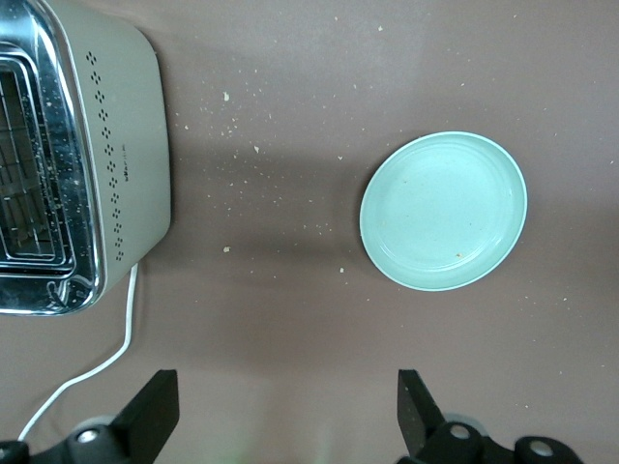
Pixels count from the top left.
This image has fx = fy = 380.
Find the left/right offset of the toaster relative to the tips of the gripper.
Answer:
left: 15.3cm
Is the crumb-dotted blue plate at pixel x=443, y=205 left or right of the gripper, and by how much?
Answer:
right: 17.1cm
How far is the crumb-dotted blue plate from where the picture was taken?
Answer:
46.2cm
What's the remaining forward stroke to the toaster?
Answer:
11.2cm
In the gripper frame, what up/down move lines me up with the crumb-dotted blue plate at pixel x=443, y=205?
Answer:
up: 7.4cm
